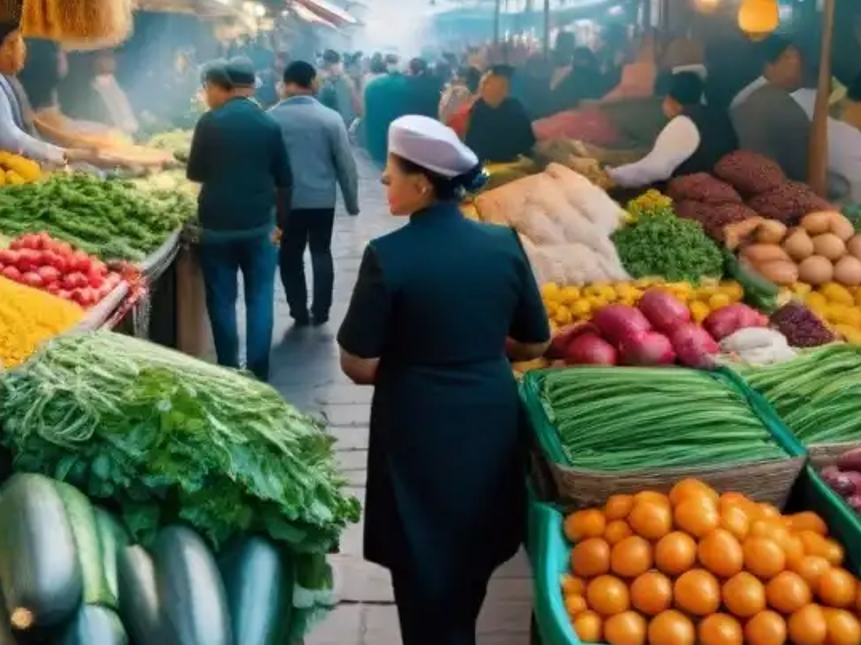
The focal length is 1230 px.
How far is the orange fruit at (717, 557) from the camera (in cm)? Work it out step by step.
Edges: (720, 528), (721, 579)
Physical size ≈ 13.4 cm
Size in the image = √((721 - 720)² + (579 - 528)²) = 51 px
Depth = focal length · physical size / size in the image = 1230 · 13.4 / 51 = 323.2 cm
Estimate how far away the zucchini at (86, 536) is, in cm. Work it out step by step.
Edges: (77, 489), (106, 606)
Physical size ≈ 29.1 cm
Size in the image = √((106 - 77)² + (606 - 489)²) = 121 px
Depth = focal length · physical size / size in the image = 1230 · 29.1 / 121 = 295.8 cm
